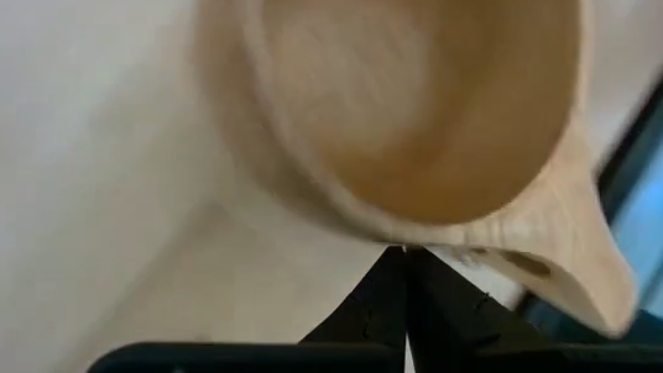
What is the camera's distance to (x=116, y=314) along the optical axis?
0.416 ft

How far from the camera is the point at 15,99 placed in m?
0.110

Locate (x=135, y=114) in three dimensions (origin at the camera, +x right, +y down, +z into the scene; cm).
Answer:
(-5.8, -2.1, 12.2)

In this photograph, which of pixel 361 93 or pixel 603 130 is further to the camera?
pixel 603 130

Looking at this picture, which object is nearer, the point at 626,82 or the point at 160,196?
the point at 160,196

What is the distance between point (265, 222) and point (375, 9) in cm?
8.4

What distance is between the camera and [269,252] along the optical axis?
5.75 inches

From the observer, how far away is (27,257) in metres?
0.115

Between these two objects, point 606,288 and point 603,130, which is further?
point 603,130

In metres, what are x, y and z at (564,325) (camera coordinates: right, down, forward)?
(0.127, 0.076, 0.209)

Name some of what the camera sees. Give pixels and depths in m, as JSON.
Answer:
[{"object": "handle", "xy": [551, 262], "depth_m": 0.110}]

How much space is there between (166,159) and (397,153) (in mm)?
74

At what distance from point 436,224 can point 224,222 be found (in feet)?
0.243

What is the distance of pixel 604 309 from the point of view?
118 mm

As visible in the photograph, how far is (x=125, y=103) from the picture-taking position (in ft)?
0.395

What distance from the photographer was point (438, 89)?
136mm

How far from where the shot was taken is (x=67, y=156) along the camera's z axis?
0.116 metres

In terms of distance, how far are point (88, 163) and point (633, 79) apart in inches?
10.95
